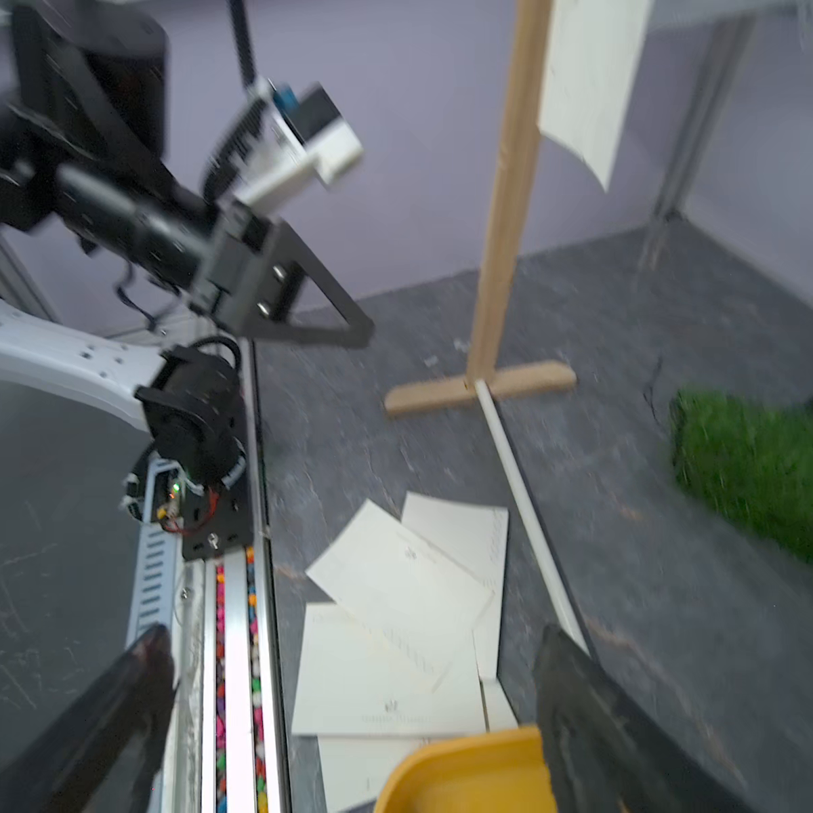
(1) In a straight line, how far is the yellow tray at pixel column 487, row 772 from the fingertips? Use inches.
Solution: Estimated at 11.6 inches.
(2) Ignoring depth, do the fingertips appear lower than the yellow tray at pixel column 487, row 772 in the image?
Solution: No.
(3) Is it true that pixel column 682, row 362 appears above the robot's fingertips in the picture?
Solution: Yes.
